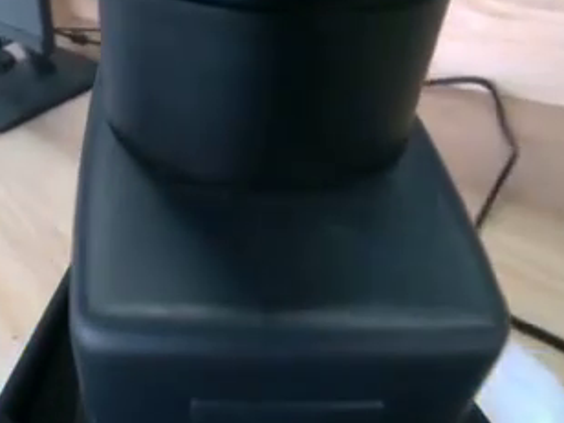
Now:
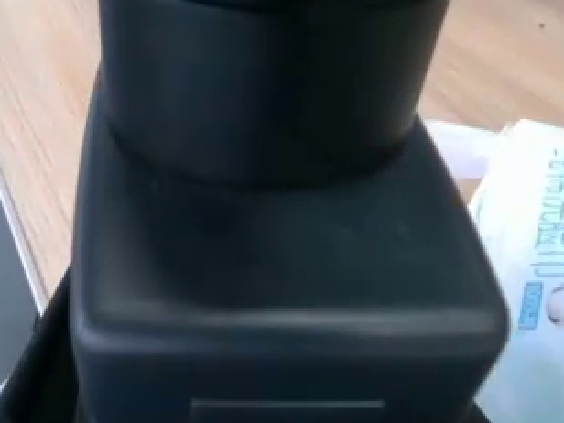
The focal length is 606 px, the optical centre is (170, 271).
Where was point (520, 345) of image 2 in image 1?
hidden
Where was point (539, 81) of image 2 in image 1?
hidden
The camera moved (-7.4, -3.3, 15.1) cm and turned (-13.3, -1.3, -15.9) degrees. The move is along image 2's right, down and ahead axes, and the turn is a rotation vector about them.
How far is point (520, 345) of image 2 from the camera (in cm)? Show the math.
Match in image 1: hidden, so can't triangulate
Depth by eye ≈ 14.1 cm
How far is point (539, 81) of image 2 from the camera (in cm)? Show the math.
Match in image 1: hidden, so can't triangulate
Depth by eye ≈ 33.3 cm
